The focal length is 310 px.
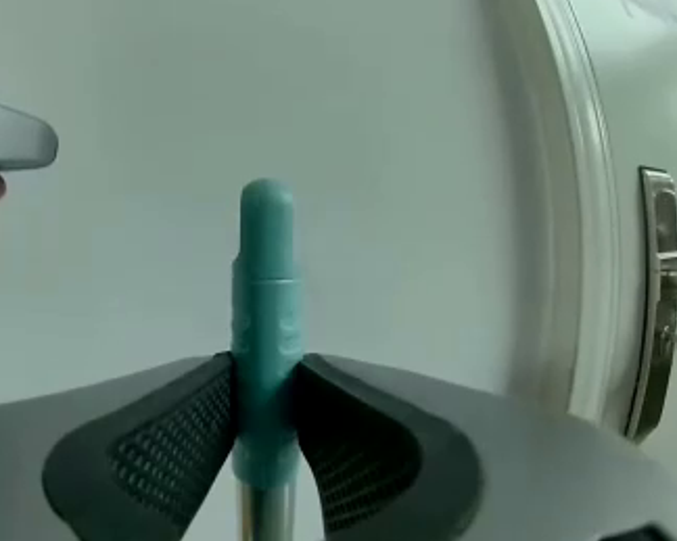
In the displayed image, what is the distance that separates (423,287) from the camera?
0.256 metres

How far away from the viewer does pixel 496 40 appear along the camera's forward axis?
0.261 m

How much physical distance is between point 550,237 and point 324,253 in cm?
20.9

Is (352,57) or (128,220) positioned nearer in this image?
(128,220)

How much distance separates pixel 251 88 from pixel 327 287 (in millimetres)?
168

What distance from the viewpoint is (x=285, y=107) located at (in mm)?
223

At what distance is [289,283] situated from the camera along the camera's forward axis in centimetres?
10.1

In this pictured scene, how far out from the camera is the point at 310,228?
0.234 m

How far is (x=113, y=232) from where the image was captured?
20.2 centimetres

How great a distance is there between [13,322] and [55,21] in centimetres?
30.1

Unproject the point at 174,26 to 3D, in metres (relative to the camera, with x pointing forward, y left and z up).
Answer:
(0.196, 0.137, 0.212)

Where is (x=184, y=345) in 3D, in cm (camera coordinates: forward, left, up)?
(21.9, 11.1, -6.0)

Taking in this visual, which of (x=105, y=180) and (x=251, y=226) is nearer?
(x=251, y=226)

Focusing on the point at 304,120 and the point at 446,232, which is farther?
the point at 446,232

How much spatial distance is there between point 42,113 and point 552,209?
0.475 meters

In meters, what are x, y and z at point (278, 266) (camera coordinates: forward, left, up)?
(0.099, 0.019, 0.001)

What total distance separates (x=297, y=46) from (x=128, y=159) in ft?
0.567

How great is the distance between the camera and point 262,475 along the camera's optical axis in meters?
0.114

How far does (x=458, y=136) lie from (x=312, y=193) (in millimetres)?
138

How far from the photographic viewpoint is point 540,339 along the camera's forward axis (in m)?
0.283

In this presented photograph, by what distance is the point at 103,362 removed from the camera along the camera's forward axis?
206 millimetres
